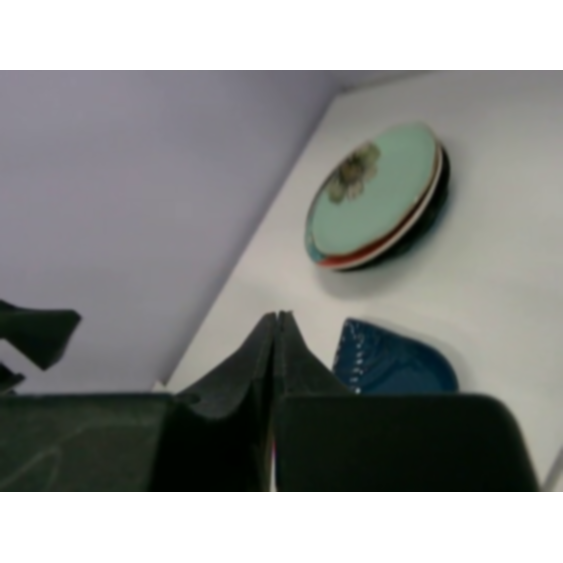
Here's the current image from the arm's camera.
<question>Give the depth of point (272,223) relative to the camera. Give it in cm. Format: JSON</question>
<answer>{"value_cm": 78.0}</answer>
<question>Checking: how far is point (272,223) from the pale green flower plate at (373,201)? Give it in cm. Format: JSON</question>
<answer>{"value_cm": 29.3}</answer>
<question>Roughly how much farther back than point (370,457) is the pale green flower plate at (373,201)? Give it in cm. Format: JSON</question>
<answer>{"value_cm": 49.0}</answer>
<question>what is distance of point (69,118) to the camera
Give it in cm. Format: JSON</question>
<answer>{"value_cm": 63.3}</answer>
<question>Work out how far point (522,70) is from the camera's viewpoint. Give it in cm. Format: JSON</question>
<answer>{"value_cm": 52.2}</answer>
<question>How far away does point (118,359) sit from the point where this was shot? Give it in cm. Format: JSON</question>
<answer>{"value_cm": 75.0}</answer>
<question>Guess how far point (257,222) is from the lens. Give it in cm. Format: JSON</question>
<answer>{"value_cm": 84.2}</answer>
